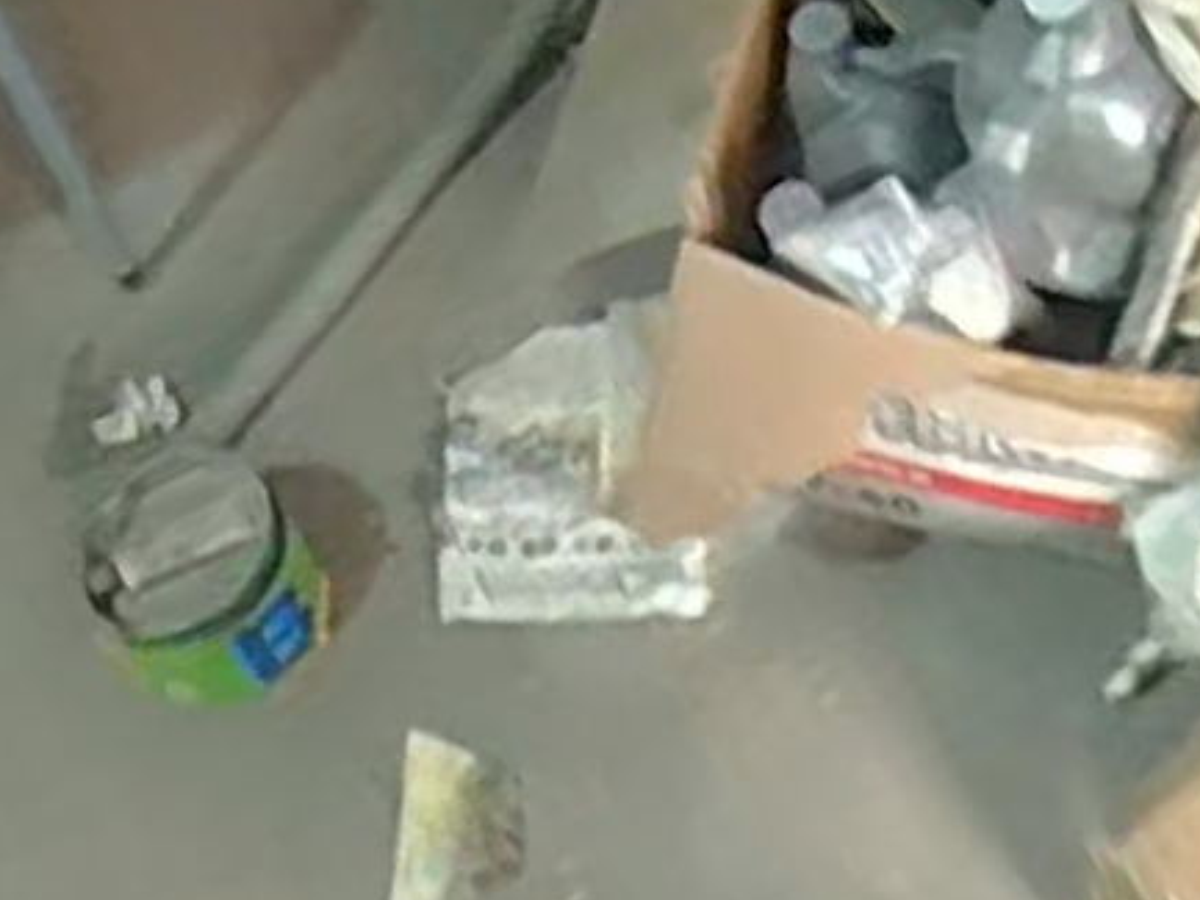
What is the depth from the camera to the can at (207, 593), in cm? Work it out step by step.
Opposite edges: (130, 481), (270, 692)
Physical size parallel to the image plane ≈ 17.2 cm
Size in the image = √((270 - 130)² + (692 - 481)²) = 253 px
Focal length ≈ 2060 px
Depth = focal length × physical size / size in the image = 2060 × 17.2 / 253 = 140.0 cm
